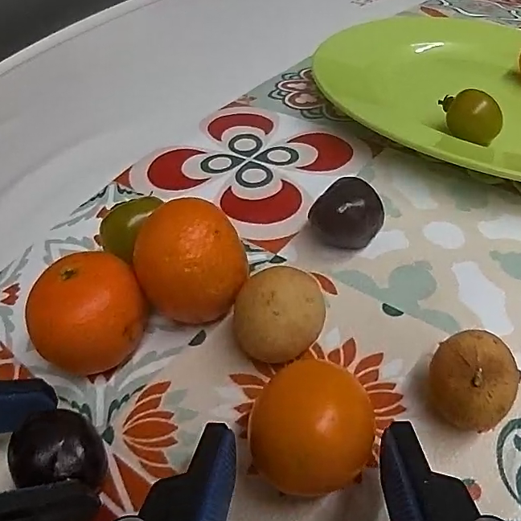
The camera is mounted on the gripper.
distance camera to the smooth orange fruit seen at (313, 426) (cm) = 11
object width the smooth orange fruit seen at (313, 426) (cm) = 3
